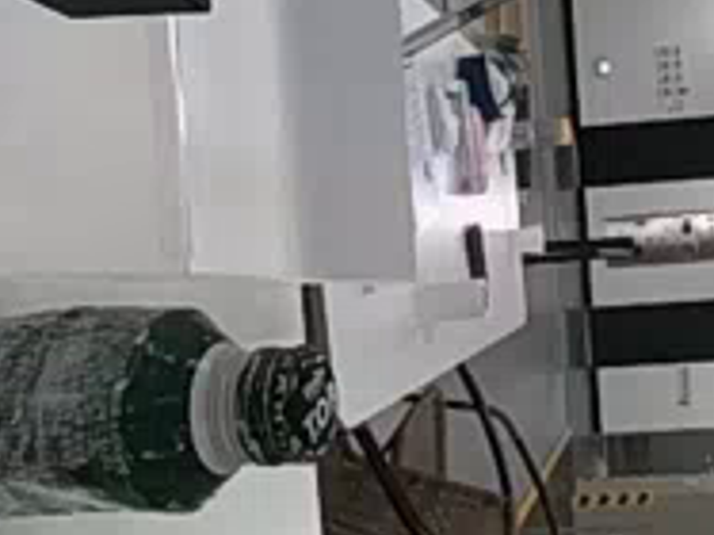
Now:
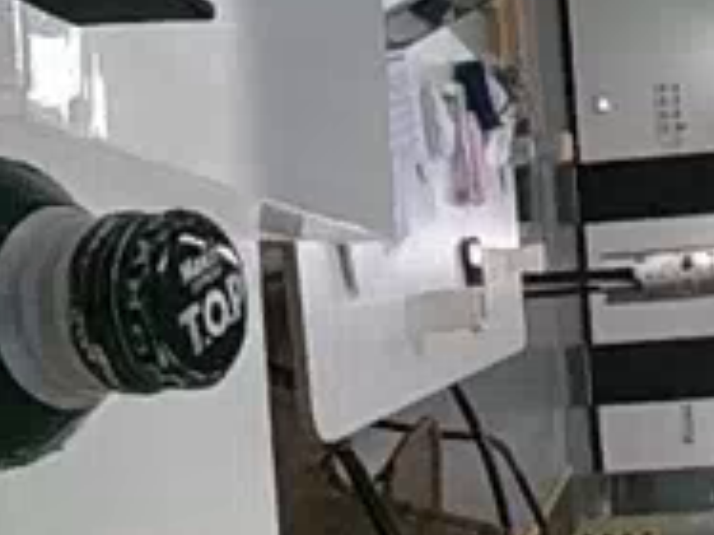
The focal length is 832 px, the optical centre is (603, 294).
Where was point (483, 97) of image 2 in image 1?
[484, 90]
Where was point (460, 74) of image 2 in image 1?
[462, 70]
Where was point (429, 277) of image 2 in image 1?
[435, 266]
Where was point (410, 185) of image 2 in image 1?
[417, 184]
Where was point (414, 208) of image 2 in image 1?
[421, 205]
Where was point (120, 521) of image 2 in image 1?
[209, 519]
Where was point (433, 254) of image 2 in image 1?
[438, 243]
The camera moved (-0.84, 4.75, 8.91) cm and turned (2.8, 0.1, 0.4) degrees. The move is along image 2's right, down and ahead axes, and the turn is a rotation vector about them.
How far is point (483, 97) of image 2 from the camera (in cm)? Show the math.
Match in image 1: (484, 90)
Lens distortion: small
Corrected for the turn = (484, 90) rotated by (-2.8, -0.1, -0.4) degrees = (483, 133)
Disparity in y = 133 - 97 = 36 px
Pixels from centre = 133 - 294 = -161 px
Depth = (focal length · move down - pixels from centre · move ahead) / disparity = (832 · 4.75 - (-161) · 8.91) / 36 = (3952 - (-1434.51)) / 36 = 5386.51 / 36 = 149.6 cm
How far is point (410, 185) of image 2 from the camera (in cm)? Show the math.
Match in image 1: (417, 184)
Lens distortion: small
Corrected for the turn = (417, 184) rotated by (-2.8, -0.1, -0.4) degrees = (416, 226)
Disparity in y = 226 - 185 = 41 px
Pixels from centre = 226 - 294 = -68 px
Depth = (focal length · move down - pixels from centre · move ahead) / disparity = (832 · 4.75 - (-68) · 8.91) / 41 = (3952 - (-605.88)) / 41 = 4557.88 / 41 = 111.2 cm
